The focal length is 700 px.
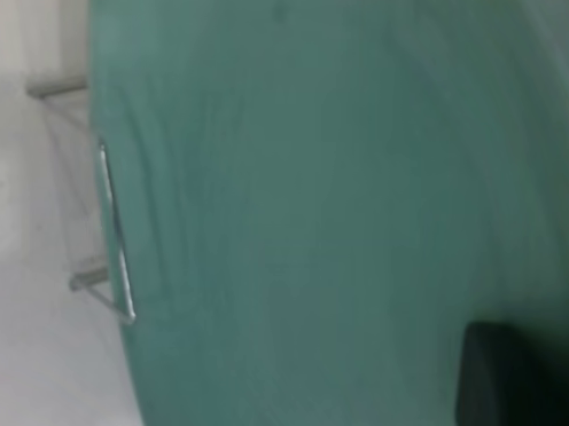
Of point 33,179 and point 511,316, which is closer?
point 511,316

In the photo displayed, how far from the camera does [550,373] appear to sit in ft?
0.369

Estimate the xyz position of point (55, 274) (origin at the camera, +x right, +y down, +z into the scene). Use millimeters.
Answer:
(-103, 28, 311)

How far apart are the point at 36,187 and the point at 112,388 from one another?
10.3cm

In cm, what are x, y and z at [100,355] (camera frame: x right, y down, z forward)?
(-8.6, 6.7, 32.5)

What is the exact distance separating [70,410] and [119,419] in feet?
0.080

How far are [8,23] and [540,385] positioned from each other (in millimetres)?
260

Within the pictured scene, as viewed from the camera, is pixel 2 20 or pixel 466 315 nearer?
pixel 466 315

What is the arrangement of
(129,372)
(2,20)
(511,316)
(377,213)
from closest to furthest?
(511,316) → (377,213) → (2,20) → (129,372)

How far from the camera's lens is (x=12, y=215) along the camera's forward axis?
299 mm

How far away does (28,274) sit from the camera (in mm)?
305

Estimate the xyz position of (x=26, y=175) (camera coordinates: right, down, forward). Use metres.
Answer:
(-0.111, -0.016, 0.299)

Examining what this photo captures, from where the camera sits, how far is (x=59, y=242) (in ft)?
1.014

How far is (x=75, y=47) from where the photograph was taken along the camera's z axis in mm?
301

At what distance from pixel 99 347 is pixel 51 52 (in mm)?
136

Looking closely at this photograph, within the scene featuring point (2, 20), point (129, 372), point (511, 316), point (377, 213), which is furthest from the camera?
point (129, 372)

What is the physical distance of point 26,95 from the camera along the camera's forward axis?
0.966 feet

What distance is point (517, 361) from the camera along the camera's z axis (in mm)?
110

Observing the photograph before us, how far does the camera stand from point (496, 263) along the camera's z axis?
134 millimetres

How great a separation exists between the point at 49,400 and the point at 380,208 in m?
0.215

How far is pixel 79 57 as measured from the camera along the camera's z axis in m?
0.302

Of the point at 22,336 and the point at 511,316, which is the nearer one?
the point at 511,316

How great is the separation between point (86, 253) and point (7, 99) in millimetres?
76
